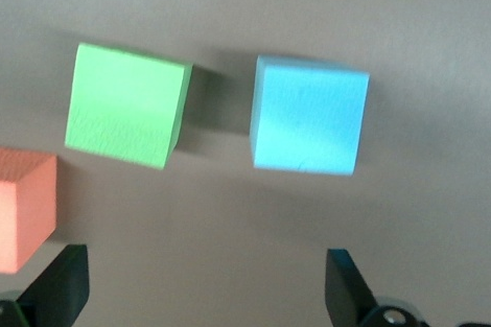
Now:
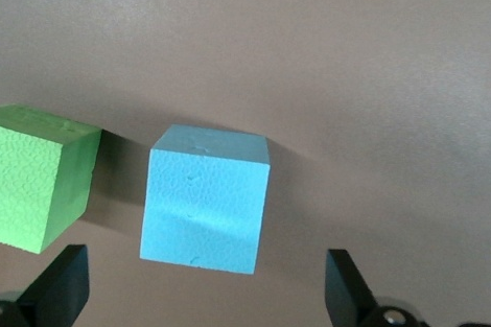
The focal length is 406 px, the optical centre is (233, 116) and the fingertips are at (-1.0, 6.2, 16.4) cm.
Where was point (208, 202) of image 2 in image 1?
[316, 112]
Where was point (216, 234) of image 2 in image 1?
[321, 140]
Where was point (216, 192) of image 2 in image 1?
[323, 103]
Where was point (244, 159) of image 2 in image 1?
[346, 73]
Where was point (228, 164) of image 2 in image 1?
[332, 78]
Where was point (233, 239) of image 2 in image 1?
[336, 143]
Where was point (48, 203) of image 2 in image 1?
[171, 122]
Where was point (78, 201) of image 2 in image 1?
[178, 129]
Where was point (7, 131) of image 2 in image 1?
[134, 58]
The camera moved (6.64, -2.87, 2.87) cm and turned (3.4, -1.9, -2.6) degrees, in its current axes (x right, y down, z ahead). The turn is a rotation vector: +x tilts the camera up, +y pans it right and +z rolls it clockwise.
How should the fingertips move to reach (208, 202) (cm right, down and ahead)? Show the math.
In image 1: (316, 112)
Lens distortion: small
Without the rotation = (316, 112) rotated by (-3.4, 1.9, 2.6) degrees = (330, 140)
Shift in x = 330 - 208 = 122 px
Pixels from centre = 330 - 233 = 97 px
Depth = (focal length · move right - pixels from centre · move ahead) / shift = (406 · 6.64 - 97 · 2.87) / 122 = (2695.84 - 278.39) / 122 = 2417.45 / 122 = 19.8 cm
Right of the camera = (x - centre x) · depth / focal length = (208 - 233) · 19.8 / 406 = -1.2 cm
Down from the camera = (y - centre y) · depth / focal length = (202 - 116) · 19.8 / 406 = 4.2 cm
Offset = (right, down, depth) - fingertips = (-1.2, 4.2, 19.8) - (-1.0, 6.2, 16.4) = (-0.2, -2.0, 3.4) cm
Between the fingers? no
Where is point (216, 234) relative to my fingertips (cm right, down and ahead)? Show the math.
In image 1: (321, 140)
Lens distortion: small
Without the rotation = (321, 140) rotated by (-3.4, 1.9, 2.6) degrees = (334, 169)
Shift in x = 334 - 216 = 118 px
Pixels from centre = 334 - 233 = 101 px
Depth = (focal length · move right - pixels from centre · move ahead) / shift = (406 · 6.64 - 101 · 2.87) / 118 = (2695.84 - 289.87) / 118 = 2405.97 / 118 = 20.4 cm
Right of the camera = (x - centre x) · depth / focal length = (216 - 233) · 20.4 / 406 = -0.9 cm
Down from the camera = (y - centre y) · depth / focal length = (234 - 116) · 20.4 / 406 = 5.9 cm
Offset = (right, down, depth) - fingertips = (-0.9, 5.9, 20.4) - (-1.0, 6.2, 16.4) = (0.1, -0.3, 4.0) cm
Between the fingers? no
